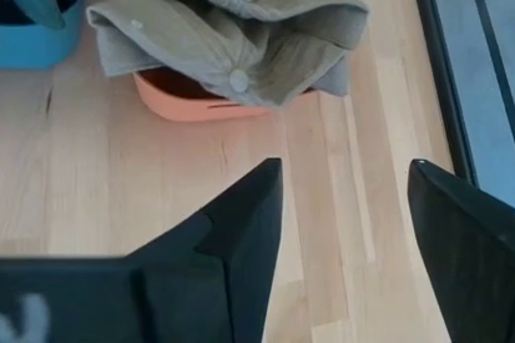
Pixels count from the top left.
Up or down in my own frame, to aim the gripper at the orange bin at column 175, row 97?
down
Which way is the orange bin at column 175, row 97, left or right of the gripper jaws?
left
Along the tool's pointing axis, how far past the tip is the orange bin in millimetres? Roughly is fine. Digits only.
207
